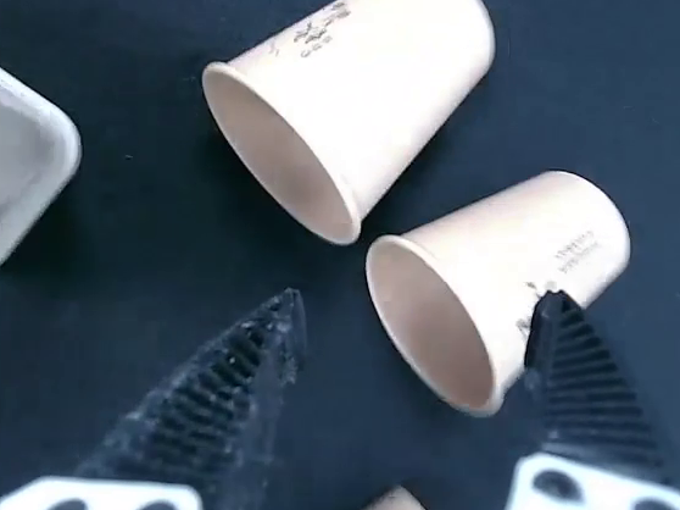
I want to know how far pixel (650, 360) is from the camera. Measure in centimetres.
29.2 cm

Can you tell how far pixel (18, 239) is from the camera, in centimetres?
20.3 cm

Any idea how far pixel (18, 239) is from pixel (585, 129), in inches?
9.8 in

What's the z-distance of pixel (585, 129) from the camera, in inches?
10.4 in

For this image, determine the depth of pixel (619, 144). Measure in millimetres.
270 mm

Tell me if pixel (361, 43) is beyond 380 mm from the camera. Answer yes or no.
no

